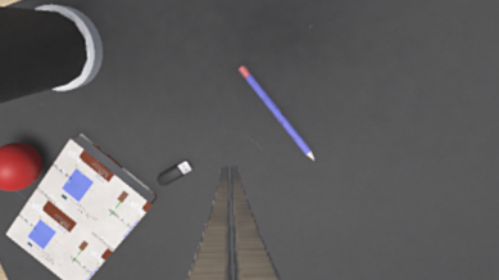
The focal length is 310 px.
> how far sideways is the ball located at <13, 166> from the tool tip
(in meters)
left: 0.233 meters
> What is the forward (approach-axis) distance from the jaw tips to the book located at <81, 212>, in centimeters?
approximately 20.5 centimeters
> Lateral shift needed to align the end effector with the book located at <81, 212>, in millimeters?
left: 172 millimeters
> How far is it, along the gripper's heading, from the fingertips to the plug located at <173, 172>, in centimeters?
approximately 20.0 centimeters
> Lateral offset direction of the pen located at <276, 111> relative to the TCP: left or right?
right
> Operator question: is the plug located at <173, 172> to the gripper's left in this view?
yes
